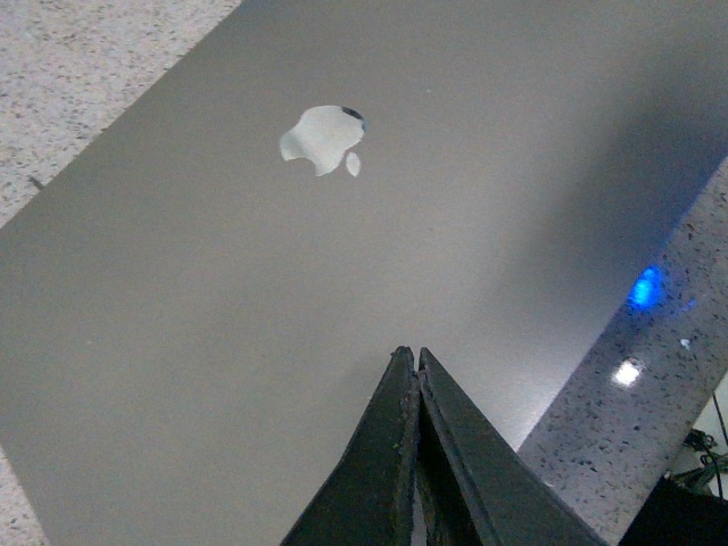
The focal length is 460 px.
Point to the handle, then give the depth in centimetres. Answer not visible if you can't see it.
not visible
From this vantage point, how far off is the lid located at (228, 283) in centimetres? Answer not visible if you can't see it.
~16.9 cm
